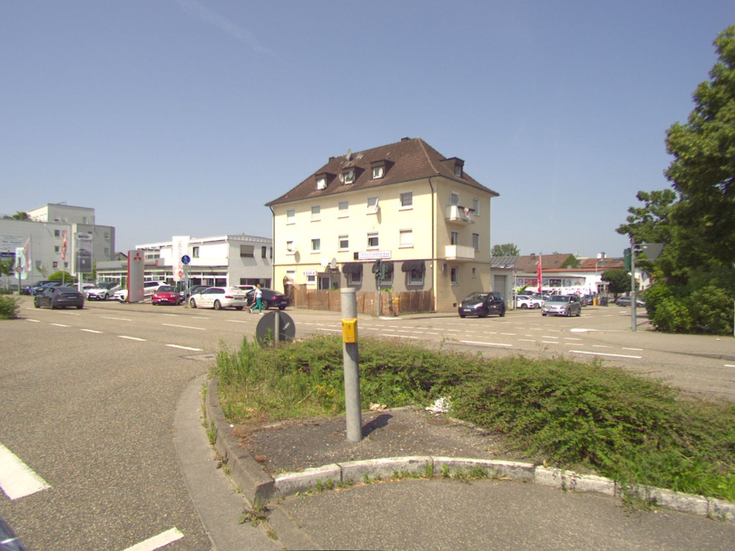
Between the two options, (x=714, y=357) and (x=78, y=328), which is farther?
(x=78, y=328)

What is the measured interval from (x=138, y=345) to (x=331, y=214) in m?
29.8

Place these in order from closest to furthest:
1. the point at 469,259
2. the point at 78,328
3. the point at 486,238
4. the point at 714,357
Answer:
the point at 714,357
the point at 78,328
the point at 469,259
the point at 486,238

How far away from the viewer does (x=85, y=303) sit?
1078 inches

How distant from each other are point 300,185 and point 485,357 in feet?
122

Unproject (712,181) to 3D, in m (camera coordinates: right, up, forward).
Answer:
(11.73, 3.12, 16.52)

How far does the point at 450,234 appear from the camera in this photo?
115 feet

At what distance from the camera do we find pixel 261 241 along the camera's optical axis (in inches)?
2086

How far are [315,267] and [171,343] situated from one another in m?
29.3

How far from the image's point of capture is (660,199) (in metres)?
37.9

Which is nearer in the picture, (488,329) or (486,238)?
(488,329)

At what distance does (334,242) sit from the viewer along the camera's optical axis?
39745 millimetres

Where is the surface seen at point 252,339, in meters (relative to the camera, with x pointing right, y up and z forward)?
(-3.45, -1.86, 13.55)

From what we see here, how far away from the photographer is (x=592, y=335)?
17.7 meters

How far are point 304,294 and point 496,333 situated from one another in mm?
18940

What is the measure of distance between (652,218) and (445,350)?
112 feet

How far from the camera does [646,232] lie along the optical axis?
36.5 m

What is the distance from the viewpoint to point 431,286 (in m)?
33.6

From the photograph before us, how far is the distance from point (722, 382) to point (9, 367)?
41.3ft

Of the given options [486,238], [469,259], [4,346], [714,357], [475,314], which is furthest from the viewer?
[486,238]

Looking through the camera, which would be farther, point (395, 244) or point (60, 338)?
point (395, 244)

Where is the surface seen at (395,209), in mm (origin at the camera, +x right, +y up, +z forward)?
(2166, 5002, 35751)

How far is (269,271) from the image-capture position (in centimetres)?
5413
